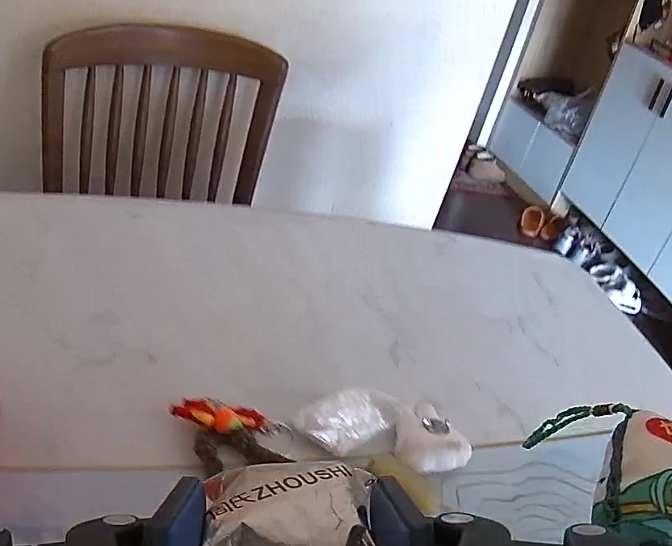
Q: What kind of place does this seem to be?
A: It looks like a room in a home, near an entryway.
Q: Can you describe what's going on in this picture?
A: A gripper is at a packet with printed lettering on a pale marbled table scattered with small items, with a wooden chair and a shoe-strewn entryway beyond.
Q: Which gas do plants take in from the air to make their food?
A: Carbon dioxide
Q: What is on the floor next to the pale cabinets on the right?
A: Several shoes
Q: how far away is the point @ 287,527 from the camera in this shot
No need to be exact.
A: 137 millimeters
Q: Distance of the table @ 214,293 from the lens? No need to be exact.
A: 469 millimeters
